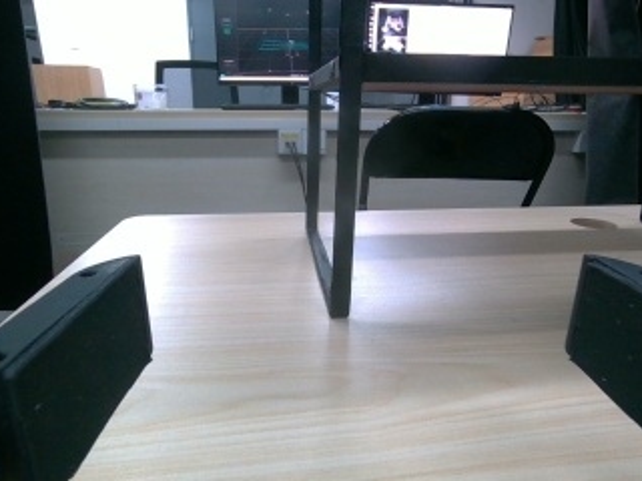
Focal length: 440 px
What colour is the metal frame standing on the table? The metal frame is black.
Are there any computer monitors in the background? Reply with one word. Yes
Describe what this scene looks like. A pale wooden table with a black metal-framed rack on it fills the foreground, with dark gripper fingers at either side. Behind it are a folding chair and a long desk holding computer monitors. It looks like an office or lab.
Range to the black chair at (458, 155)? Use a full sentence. From the lens, the black chair at (458, 155) is about 96.6 cm away.
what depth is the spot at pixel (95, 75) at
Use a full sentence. The spot at pixel (95, 75) is at a depth of 341.2 cm.
